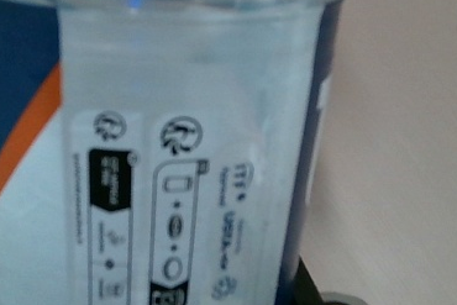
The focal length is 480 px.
<question>What do the fingertips have to move, sideways, up/down and forward/back, to reach the can at pixel column 151, row 157 (centimetres)? Digits only. Use signs: + is right and down and forward.</question>
<answer>(+0.5, -5.6, -7.5)</answer>
